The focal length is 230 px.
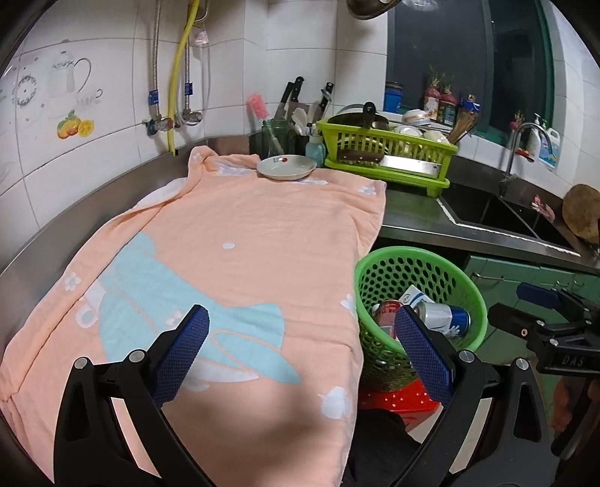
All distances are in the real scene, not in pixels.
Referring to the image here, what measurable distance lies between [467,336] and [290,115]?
3.071 ft

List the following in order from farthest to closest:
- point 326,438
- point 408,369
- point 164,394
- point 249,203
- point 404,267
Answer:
point 249,203 → point 404,267 → point 408,369 → point 326,438 → point 164,394

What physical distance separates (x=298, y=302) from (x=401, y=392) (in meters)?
0.389

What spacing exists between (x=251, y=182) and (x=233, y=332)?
17.98 inches

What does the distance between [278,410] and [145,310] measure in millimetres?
219

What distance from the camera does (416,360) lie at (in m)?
0.082

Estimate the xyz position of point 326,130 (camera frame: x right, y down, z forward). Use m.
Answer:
(0.070, -0.309, 0.591)

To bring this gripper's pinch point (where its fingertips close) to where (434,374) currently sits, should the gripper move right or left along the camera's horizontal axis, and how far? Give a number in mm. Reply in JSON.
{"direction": "right", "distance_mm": 50}

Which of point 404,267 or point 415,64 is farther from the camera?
point 415,64

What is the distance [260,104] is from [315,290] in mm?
653

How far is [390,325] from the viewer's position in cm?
36.2

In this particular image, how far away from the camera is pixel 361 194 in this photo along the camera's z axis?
55.4 cm

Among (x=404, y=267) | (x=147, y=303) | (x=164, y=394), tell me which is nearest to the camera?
(x=164, y=394)

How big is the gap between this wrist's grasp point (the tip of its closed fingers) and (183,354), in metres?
0.072

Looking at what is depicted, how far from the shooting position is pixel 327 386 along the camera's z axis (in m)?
0.200

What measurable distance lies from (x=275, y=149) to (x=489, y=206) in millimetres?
964

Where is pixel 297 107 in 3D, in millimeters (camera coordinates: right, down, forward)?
(-16, -541, 819)

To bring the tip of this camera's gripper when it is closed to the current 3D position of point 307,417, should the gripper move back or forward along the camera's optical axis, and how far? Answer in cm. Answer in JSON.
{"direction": "forward", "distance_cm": 4.0}

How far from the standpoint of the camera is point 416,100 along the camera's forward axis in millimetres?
780

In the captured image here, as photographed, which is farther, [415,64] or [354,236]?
[415,64]

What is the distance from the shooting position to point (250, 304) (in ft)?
0.938

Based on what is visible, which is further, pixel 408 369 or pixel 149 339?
pixel 408 369

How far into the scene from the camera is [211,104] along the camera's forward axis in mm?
656

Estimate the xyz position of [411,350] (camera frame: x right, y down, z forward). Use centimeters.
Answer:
(5.0, 4.9, 8.8)

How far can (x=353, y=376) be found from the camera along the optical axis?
22.6 cm

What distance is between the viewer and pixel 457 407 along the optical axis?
0.041 m

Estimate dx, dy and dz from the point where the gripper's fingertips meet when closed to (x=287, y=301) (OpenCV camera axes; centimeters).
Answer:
(-1.9, 4.2, 16.2)
